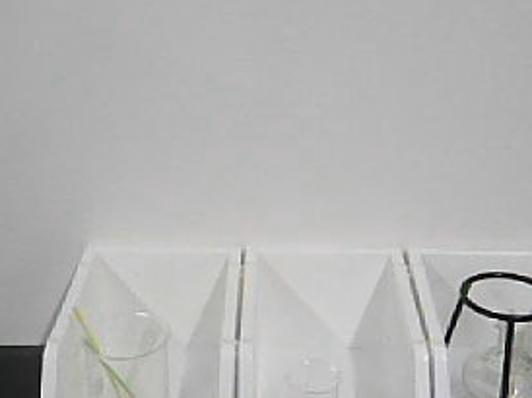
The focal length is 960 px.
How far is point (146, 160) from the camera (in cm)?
90.2
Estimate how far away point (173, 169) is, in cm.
90.8
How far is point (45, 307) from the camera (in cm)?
96.4
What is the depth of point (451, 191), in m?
0.909
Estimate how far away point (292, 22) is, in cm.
85.1
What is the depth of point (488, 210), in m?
0.916
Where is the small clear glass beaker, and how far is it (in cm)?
(315, 362), 96.1 cm
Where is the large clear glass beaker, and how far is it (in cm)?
(121, 354), 95.3 cm
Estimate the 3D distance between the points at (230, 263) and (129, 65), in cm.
21.1
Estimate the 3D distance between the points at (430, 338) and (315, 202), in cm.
19.7
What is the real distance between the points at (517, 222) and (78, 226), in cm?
42.5
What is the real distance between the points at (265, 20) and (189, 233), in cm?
22.1
